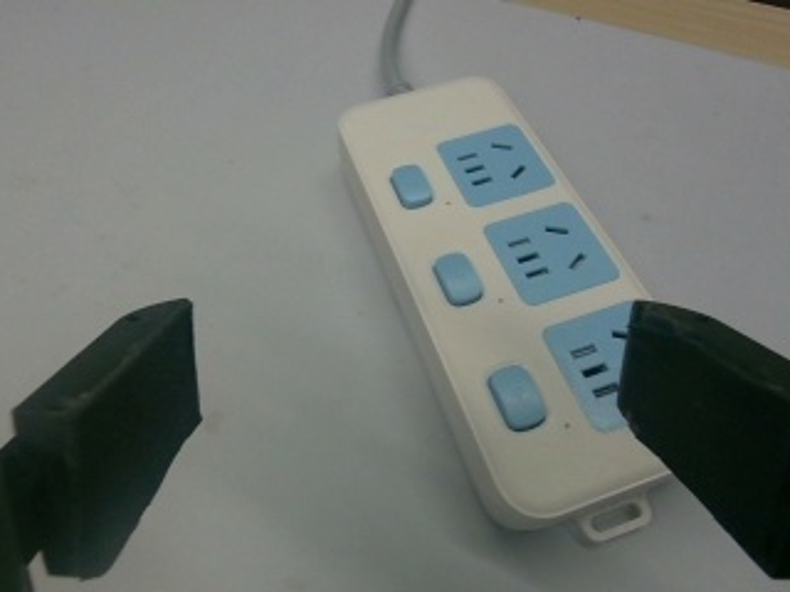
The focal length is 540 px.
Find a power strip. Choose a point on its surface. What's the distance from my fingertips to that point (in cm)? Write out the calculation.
Where the fingertips would meet: at (402, 326), depth ~ 11.2 cm
Power strip: at (514, 282), depth ~ 17.2 cm
Ahead = object depth - fingertip depth = 17.2 - 11.2 = 6.0 cm
Right of the fingertips ~ 4.1 cm
Down from the fingertips ~ -1.1 cm
Straight-line distance = sqrt(ahead**2 + right**2 + down**2) = sqrt(6.0**2 + 4.1**2 + (-1.1)**2) = 7.3 cm
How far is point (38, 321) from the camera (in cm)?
20.8
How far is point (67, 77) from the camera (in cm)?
28.8
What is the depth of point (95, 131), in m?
0.264
